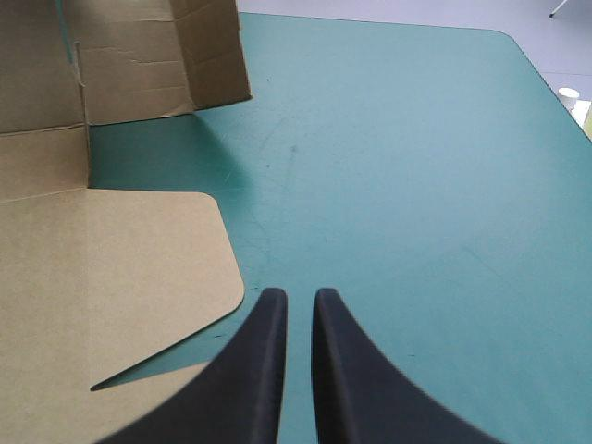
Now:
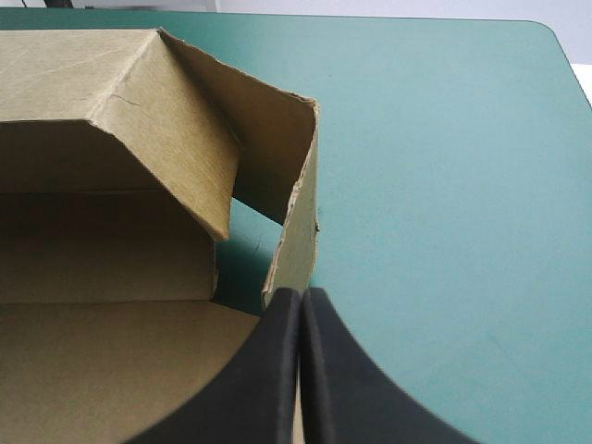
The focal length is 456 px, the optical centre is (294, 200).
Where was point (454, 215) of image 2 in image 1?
[426, 156]
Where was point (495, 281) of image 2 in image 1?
[468, 205]
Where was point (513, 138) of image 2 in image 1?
[480, 105]
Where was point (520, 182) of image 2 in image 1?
[488, 135]
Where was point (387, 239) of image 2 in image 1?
[361, 170]
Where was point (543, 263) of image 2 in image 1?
[514, 193]
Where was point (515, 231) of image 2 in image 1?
[486, 169]
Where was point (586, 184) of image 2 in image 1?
[551, 139]
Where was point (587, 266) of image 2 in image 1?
[557, 197]
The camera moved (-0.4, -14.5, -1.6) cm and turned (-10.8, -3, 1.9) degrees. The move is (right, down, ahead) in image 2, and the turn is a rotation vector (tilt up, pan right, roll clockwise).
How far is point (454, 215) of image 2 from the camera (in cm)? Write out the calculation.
In image 1: (426, 156)
Lens distortion: small
Without the rotation = (426, 156) rotated by (10.8, 3, -1.9) degrees = (455, 60)
Shift in y = 60 - 215 = -155 px
Pixels from centre = 60 - 200 = -140 px
Depth = (focal length * move down - pixels from centre * move ahead) / shift = (456 * (-14.5) - (-140) * (-1.6)) / (-155) = (-6612 - 224) / (-155) = -6836 / (-155) = 44.1 cm
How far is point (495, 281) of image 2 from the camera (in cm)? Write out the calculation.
In image 1: (468, 205)
Lens distortion: small
Without the rotation = (468, 205) rotated by (10.8, 3, -1.9) degrees = (498, 111)
Shift in y = 111 - 281 = -170 px
Pixels from centre = 111 - 200 = -89 px
Depth = (focal length * move down - pixels from centre * move ahead) / shift = (456 * (-14.5) - (-89) * (-1.6)) / (-170) = (-6612 - 142.4) / (-170) = -6754.4 / (-170) = 39.7 cm
